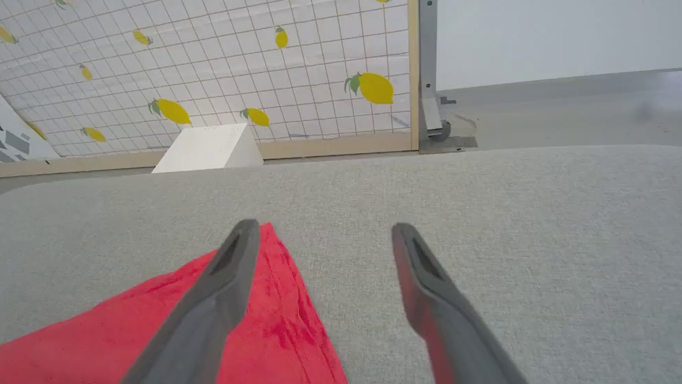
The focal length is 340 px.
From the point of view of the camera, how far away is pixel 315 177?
417 mm

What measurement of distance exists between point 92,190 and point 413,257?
1.836ft

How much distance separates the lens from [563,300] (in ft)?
0.852

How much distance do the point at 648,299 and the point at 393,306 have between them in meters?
0.180

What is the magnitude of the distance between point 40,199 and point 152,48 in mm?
516

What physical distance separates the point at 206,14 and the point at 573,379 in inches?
35.21

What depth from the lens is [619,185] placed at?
1.110 ft

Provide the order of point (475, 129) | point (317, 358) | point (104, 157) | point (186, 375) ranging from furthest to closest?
point (104, 157) → point (475, 129) → point (317, 358) → point (186, 375)

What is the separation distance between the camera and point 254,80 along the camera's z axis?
2.897 ft

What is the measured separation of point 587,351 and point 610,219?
13.1cm

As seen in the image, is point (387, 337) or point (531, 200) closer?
point (387, 337)

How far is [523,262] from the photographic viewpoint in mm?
287

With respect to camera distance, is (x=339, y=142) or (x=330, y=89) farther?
(x=339, y=142)

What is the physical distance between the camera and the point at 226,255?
3.53 inches

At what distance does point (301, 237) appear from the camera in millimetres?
340

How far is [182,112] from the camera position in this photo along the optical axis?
38.65 inches

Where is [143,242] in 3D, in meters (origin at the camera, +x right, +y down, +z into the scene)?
(-0.225, 0.057, 0.372)

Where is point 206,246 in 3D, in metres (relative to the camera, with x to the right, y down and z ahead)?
(-0.142, 0.058, 0.351)

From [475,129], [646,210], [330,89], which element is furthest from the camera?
[475,129]

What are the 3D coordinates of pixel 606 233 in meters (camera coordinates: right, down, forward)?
(0.222, 0.035, 0.298)

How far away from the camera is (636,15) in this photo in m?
0.863

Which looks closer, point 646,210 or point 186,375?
point 186,375

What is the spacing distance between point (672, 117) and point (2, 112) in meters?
2.016
